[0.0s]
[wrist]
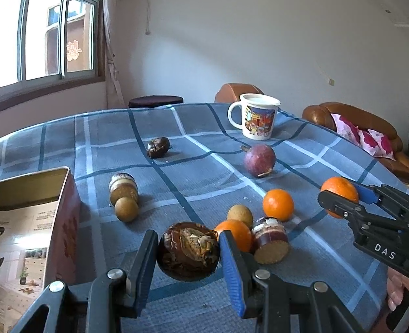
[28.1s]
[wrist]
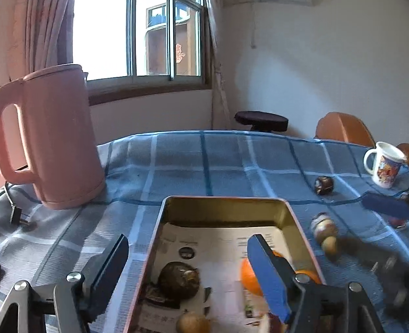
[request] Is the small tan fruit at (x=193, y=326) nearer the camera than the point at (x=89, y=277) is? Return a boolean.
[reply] False
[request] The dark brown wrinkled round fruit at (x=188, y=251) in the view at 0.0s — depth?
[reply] Approximately 10.3 cm.
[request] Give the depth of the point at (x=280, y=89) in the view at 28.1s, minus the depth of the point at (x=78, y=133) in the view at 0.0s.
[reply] 196.4 cm.
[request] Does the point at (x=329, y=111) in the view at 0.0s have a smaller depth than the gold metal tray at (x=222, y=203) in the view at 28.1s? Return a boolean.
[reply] False
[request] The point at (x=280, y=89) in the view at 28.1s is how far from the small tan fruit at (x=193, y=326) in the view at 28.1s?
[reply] Approximately 265.8 cm.
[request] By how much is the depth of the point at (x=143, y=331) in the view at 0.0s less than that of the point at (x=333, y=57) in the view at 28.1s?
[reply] 171.4 cm.
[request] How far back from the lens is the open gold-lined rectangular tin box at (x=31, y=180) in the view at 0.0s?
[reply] Approximately 18.0 cm.
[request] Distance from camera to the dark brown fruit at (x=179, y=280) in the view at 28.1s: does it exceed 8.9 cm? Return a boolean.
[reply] True
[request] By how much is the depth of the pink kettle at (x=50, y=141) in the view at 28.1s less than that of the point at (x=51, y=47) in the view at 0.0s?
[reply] 91.3 cm.
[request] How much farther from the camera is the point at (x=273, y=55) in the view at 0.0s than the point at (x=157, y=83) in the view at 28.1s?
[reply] 60.3 cm.
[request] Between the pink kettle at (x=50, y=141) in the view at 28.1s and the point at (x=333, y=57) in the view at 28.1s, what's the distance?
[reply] Approximately 274.2 cm.
